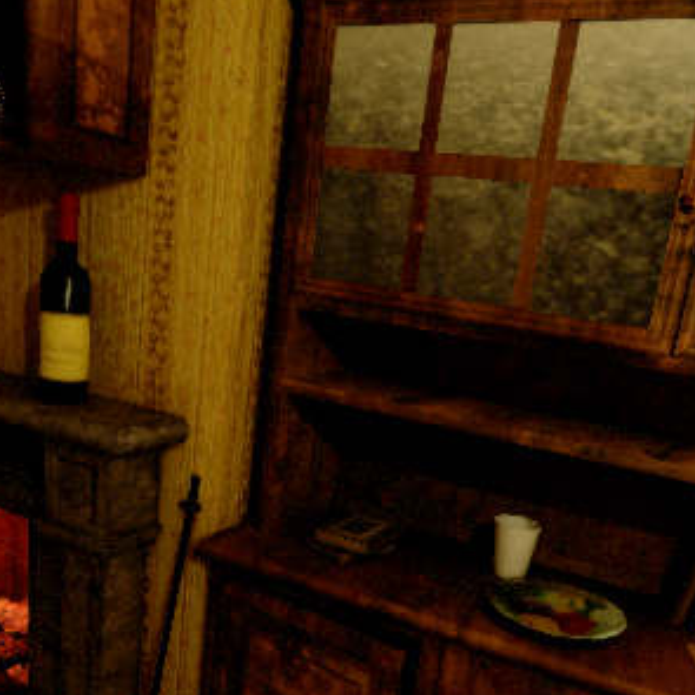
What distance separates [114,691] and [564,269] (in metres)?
1.51

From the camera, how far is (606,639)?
147 centimetres

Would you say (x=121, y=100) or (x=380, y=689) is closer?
(x=380, y=689)

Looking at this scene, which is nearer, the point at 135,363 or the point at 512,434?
the point at 512,434

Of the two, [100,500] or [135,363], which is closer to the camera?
[100,500]

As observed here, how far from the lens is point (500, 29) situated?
5.06 ft

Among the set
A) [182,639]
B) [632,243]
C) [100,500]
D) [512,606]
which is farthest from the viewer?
[182,639]

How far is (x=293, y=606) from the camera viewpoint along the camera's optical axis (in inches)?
63.7

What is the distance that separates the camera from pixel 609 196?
1.43 m

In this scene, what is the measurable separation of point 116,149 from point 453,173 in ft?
2.42

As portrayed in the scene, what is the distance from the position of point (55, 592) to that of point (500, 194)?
4.98 ft

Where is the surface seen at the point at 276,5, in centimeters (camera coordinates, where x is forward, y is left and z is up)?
(178, 14, 70)

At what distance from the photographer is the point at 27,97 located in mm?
1605

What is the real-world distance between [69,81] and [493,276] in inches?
36.4

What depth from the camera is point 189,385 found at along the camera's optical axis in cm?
183

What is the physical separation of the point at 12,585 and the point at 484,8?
8.55 ft

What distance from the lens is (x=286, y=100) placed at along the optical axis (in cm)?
185

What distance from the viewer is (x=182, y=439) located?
6.01 feet

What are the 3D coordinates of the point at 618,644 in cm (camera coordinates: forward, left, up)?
(145, -57, -62)

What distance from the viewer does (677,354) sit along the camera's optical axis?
141 centimetres

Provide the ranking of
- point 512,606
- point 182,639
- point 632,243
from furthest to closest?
1. point 182,639
2. point 512,606
3. point 632,243

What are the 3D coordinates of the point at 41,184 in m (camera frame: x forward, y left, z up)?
(2.02, 0.75, 0.38)

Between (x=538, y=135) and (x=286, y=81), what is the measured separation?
2.07 feet
